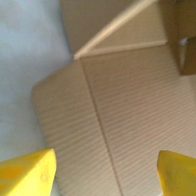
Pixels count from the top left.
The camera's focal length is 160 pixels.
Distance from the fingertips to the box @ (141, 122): 80 mm.
